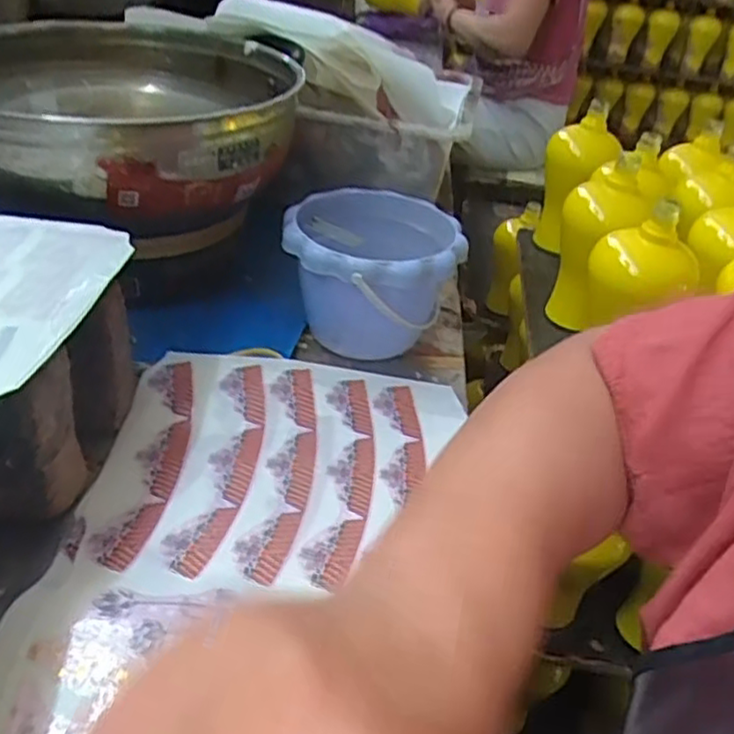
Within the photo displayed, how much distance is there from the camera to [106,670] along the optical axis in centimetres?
35.5

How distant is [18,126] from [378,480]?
0.358m

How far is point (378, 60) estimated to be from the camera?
2.590 feet

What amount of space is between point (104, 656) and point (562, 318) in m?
0.657

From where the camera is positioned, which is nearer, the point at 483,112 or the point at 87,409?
the point at 87,409

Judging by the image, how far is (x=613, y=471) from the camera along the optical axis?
29.7 cm

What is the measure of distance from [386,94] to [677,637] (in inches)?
28.18

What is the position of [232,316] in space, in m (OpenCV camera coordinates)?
(-0.134, -0.051, 0.695)

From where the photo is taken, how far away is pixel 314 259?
1.824ft

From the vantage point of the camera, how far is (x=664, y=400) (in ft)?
0.952

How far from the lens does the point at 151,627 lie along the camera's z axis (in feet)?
1.232

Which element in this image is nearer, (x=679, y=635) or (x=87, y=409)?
(x=679, y=635)

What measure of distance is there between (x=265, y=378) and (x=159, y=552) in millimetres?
182

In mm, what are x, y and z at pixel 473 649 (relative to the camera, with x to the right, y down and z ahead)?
(30, 78, 193)

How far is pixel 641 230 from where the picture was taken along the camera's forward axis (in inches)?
26.76

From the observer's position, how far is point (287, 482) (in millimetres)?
501

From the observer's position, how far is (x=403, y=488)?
509 millimetres

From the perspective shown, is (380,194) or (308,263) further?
(380,194)

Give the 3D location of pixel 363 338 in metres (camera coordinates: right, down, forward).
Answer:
(-0.003, -0.025, 0.607)

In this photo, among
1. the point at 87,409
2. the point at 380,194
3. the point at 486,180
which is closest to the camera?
the point at 87,409

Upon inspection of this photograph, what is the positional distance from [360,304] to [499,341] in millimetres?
748

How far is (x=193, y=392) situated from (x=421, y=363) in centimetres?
20.9

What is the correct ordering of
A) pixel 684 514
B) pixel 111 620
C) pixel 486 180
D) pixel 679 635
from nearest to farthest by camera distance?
1. pixel 679 635
2. pixel 684 514
3. pixel 111 620
4. pixel 486 180
